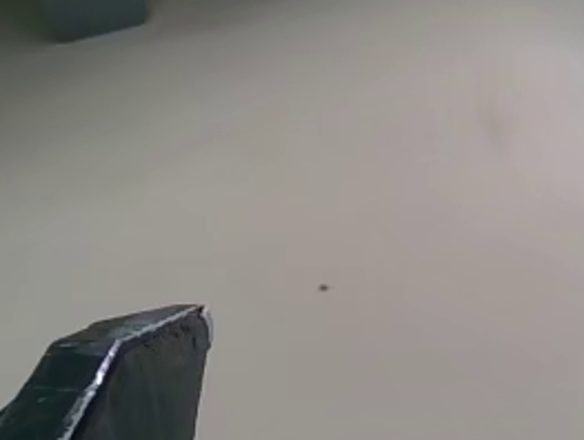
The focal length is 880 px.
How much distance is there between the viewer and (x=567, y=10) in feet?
1.287

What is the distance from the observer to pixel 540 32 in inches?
14.98

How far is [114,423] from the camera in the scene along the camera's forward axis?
7.3cm

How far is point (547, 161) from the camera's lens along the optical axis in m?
0.324

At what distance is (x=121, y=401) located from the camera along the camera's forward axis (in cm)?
7.6

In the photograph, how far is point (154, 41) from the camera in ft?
1.236

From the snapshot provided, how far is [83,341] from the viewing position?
3.21 inches
